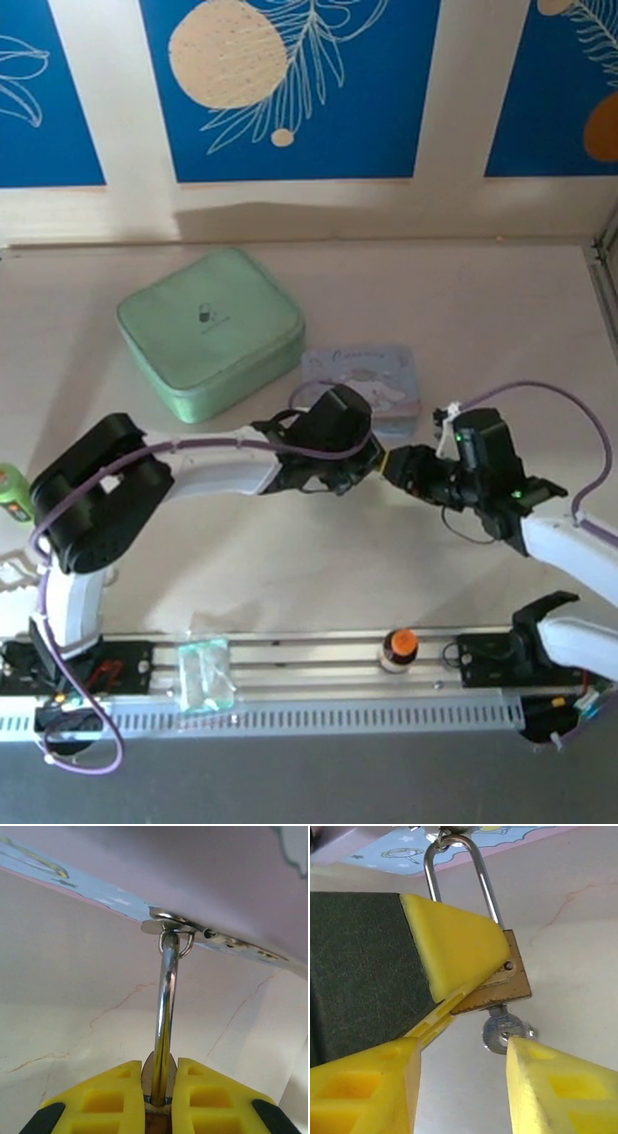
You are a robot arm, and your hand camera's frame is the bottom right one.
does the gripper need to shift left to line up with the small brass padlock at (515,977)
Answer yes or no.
no
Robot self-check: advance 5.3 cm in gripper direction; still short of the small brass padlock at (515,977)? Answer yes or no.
no
